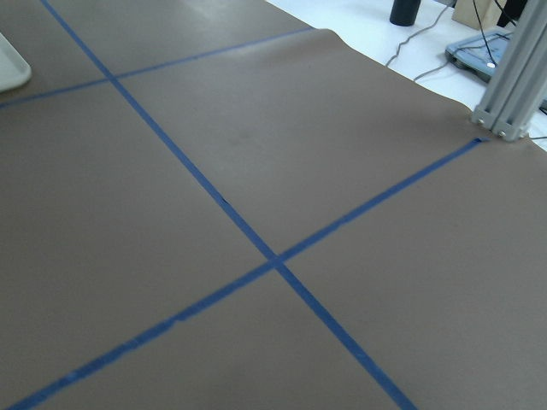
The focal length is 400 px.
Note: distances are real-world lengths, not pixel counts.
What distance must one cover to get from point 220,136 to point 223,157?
42 millimetres

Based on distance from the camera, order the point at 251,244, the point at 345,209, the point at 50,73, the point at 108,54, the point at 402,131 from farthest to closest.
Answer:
the point at 108,54, the point at 50,73, the point at 402,131, the point at 345,209, the point at 251,244

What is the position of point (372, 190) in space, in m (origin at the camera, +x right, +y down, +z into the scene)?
(0.110, -0.014, 0.446)

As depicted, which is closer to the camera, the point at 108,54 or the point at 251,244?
the point at 251,244

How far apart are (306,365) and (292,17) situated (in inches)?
27.53

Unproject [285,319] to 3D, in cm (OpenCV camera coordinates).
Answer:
(0.9, 9.6, 32.8)

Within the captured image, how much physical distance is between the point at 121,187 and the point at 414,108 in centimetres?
41.8

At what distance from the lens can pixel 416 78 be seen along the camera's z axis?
86.3cm

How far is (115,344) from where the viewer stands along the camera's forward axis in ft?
0.99

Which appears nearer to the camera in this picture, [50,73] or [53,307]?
[53,307]

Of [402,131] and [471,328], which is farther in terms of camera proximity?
[402,131]

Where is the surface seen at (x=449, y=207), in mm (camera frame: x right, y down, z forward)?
(192, 5, 434)

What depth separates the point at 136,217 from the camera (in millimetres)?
395

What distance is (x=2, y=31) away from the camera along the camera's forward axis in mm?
670

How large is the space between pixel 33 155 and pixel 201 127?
195 millimetres

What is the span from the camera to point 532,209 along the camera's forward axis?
1.444ft

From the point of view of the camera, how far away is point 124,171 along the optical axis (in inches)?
17.42

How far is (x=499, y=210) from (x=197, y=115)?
1.263ft

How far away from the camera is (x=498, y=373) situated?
0.31 m

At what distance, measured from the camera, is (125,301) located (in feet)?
1.08

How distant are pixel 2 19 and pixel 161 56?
32.3 centimetres

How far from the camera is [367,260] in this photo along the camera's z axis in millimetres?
376

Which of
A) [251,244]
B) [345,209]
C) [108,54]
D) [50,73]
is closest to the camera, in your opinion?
[251,244]
